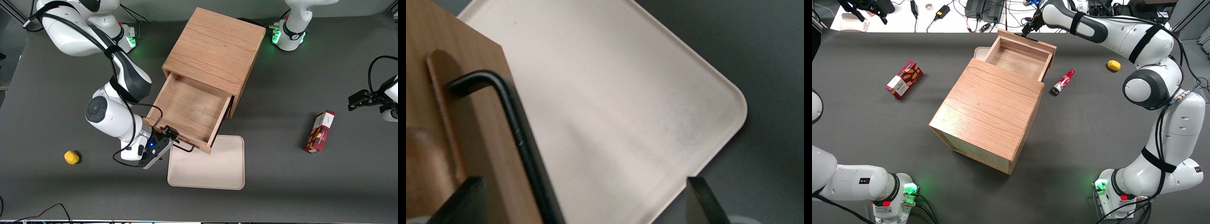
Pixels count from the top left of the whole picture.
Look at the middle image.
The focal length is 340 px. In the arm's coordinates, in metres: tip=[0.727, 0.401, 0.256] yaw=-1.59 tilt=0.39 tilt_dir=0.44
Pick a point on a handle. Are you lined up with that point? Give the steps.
Handle: at (520, 128)
Where the gripper would land: (638, 158)
Error right in the picture: about -0.034 m
Error up in the picture: about 0.026 m
Picture right, in the arm's axes = (cos(yaw), sin(yaw)) = (cos(-1.59), sin(-1.59)) = (-0.019, -1.000)
Picture up, in the arm's axes = (-sin(yaw), cos(yaw)) = (1.000, -0.019)
Move = error right * picture right + error up * picture up = -0.034 * (-0.019, -1.000) + 0.026 * (1.000, -0.019) = (0.027, 0.034) m
New position = tip + move = (0.727, 0.401) + (0.027, 0.034) = (0.754, 0.435) m
Distance to move = sqrt(0.027^2 + 0.034^2) = 0.043 m
Lined up (within 0.02 m)? 0.043 >= 0.02, so no
